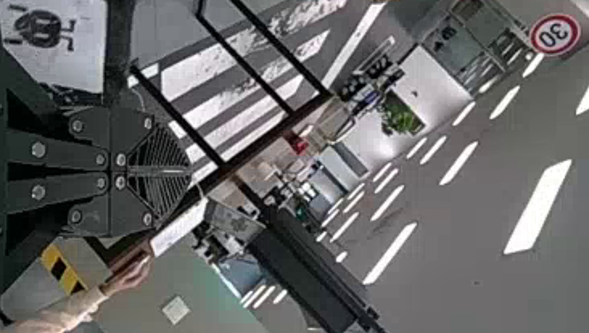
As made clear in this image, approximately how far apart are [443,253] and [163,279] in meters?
2.974

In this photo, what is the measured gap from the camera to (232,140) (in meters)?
4.584

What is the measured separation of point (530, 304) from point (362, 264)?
3.586 m

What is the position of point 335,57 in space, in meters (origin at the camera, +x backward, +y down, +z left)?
(-5.058, -1.588, -0.595)

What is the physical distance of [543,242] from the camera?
2.652 meters

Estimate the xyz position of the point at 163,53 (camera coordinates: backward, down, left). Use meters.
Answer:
(-2.074, -0.668, 0.776)

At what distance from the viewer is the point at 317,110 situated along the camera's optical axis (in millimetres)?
1628

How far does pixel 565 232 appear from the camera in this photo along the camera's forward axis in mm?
2545

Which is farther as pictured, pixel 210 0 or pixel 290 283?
pixel 210 0

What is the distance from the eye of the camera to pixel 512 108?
6.442 m

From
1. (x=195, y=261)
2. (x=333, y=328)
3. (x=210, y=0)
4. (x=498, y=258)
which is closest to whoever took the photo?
(x=333, y=328)

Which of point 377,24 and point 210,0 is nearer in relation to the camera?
point 210,0

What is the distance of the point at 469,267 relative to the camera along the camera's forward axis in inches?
125.95

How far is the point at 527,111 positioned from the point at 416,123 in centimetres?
380.2

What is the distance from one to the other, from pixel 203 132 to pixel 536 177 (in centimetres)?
350.2

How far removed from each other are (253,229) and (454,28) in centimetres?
996.8

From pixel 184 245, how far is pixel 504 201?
10.872ft

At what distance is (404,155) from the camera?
9.799 meters

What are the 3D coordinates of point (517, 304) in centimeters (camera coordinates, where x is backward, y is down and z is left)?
(-233.0, 95.0, -152.7)

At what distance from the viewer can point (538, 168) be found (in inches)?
146.66

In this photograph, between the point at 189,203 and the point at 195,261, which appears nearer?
the point at 189,203

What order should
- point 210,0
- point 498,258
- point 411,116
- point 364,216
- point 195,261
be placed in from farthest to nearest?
point 411,116, point 364,216, point 498,258, point 195,261, point 210,0

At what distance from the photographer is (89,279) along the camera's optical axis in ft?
6.706
